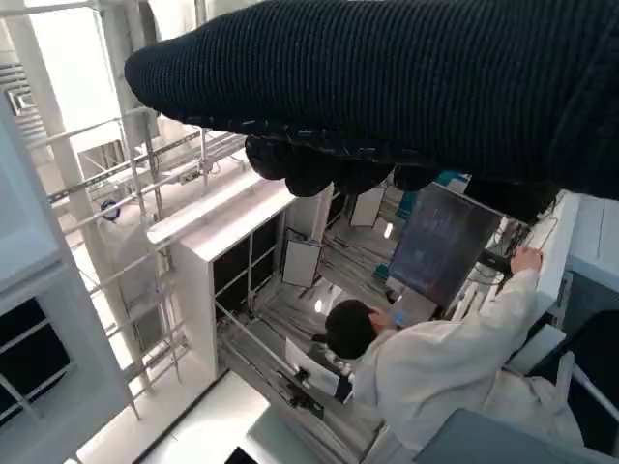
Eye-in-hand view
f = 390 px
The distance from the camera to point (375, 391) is 988 mm.
